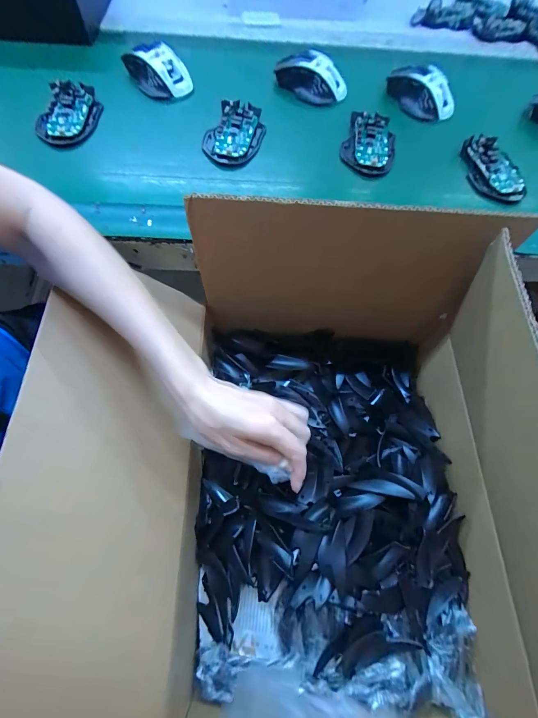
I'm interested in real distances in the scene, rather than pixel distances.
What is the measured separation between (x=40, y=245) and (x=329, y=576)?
45.8 centimetres

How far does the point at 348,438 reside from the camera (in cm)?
44.9

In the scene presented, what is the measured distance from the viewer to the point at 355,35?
0.555 m

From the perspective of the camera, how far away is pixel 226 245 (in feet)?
1.851

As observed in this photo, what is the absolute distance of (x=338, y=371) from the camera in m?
0.512

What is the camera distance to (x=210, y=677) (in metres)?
0.362

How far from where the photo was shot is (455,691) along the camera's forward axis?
0.345 meters

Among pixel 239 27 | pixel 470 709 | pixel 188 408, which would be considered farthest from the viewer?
pixel 239 27

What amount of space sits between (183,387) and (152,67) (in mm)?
502

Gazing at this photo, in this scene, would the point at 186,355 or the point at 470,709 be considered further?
the point at 470,709

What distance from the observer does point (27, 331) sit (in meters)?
0.446

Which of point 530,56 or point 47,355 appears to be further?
point 530,56

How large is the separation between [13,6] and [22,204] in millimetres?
554

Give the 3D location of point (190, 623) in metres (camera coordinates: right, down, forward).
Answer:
(-0.099, 0.331, 0.374)

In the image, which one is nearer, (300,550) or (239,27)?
(300,550)

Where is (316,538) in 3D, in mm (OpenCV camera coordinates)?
(59, 225, 373)

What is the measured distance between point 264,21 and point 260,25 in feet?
0.040

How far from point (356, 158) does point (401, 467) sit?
0.437 metres

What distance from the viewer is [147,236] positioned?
0.343 metres

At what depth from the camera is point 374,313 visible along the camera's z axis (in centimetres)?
56.9

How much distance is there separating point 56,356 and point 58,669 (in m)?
0.254

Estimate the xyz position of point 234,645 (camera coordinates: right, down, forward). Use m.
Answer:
(-0.046, 0.380, 0.394)

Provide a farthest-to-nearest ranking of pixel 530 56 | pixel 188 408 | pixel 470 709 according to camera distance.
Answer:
pixel 530 56
pixel 470 709
pixel 188 408
